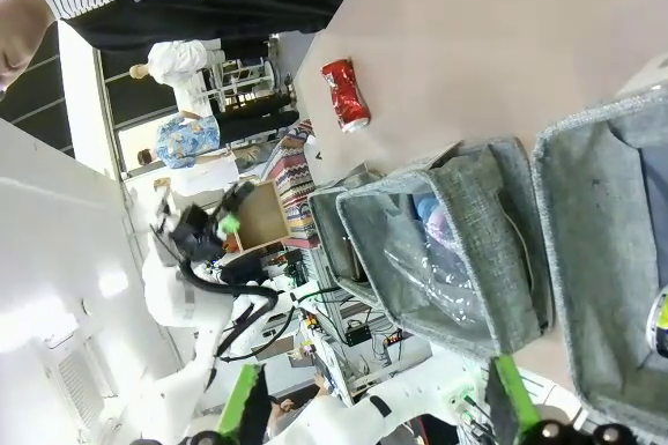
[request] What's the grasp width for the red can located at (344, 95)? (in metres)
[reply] 0.05 m.
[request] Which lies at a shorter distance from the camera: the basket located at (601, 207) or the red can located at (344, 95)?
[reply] The basket.
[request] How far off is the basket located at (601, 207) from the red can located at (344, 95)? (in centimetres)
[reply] 50 cm.
